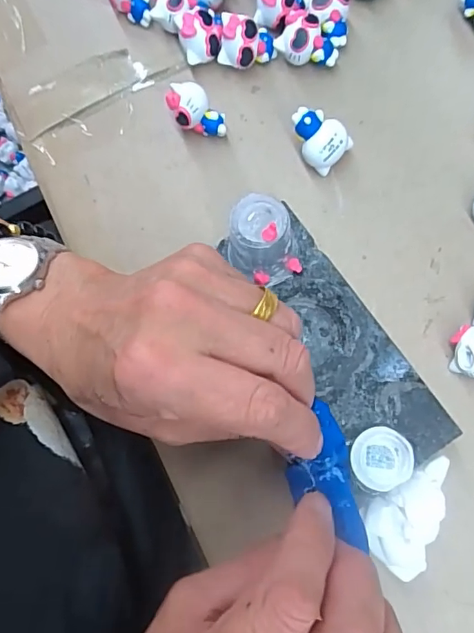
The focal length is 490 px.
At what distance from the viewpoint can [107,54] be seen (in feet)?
0.991

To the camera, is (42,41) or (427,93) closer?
(427,93)

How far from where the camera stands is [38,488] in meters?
0.209

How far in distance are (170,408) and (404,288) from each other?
0.517 ft

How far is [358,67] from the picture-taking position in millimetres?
293

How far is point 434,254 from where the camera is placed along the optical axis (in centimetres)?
26.3

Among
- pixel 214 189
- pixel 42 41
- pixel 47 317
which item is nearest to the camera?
pixel 47 317

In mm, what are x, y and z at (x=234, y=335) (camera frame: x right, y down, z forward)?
(-1, 7, 170)

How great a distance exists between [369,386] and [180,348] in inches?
4.28

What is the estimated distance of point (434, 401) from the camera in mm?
225

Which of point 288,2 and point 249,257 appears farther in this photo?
point 288,2

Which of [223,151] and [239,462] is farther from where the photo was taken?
[223,151]

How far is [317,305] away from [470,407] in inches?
3.80

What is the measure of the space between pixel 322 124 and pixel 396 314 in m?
0.109

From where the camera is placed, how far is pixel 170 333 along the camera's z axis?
165 mm

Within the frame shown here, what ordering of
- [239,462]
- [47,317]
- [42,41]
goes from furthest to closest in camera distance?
1. [42,41]
2. [239,462]
3. [47,317]

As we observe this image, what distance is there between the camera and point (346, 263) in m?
0.267

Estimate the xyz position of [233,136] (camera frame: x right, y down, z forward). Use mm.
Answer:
(-2, -103, 285)

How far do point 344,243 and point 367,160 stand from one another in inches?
2.06

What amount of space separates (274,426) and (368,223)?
0.151m

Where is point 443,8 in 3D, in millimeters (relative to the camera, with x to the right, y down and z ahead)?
(128, -190, 302)

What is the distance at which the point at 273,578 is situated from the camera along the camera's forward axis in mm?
144

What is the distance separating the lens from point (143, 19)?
302mm
